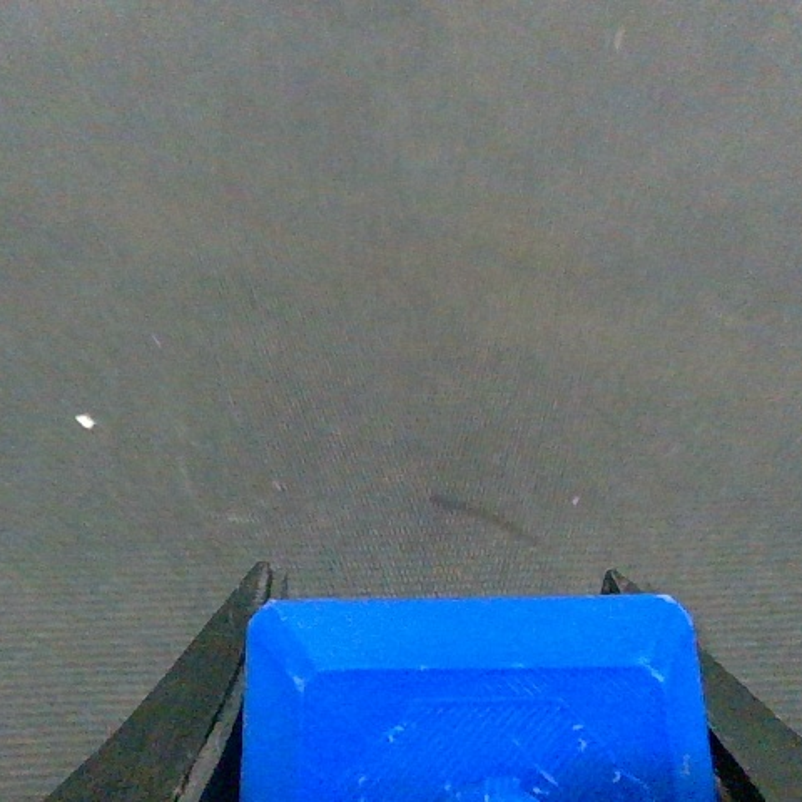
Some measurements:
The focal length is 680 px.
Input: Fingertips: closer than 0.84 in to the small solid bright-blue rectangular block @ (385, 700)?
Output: no
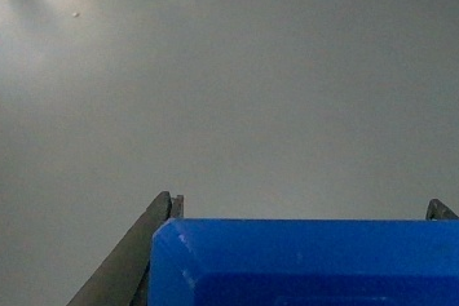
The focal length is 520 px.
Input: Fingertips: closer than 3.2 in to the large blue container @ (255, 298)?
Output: yes
